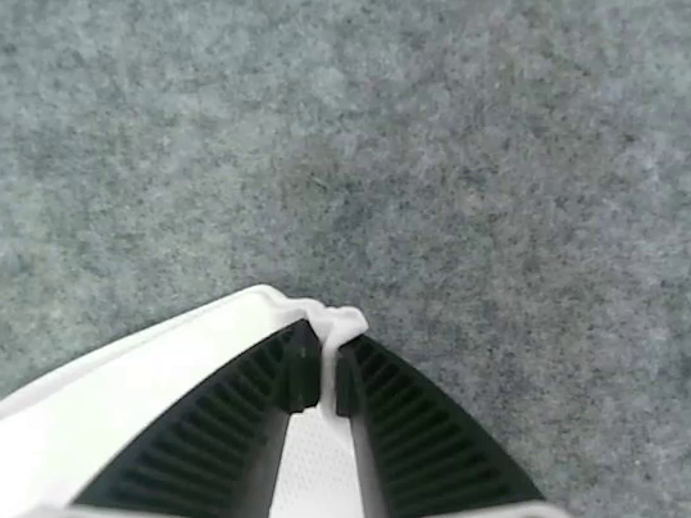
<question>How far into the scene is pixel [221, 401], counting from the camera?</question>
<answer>10.5cm.</answer>
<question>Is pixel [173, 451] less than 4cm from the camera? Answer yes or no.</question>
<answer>No.</answer>
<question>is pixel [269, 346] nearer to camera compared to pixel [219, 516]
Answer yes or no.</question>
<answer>No.</answer>
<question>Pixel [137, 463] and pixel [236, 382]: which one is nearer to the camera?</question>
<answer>Pixel [137, 463].</answer>
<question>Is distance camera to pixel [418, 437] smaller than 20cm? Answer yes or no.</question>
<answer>Yes.</answer>
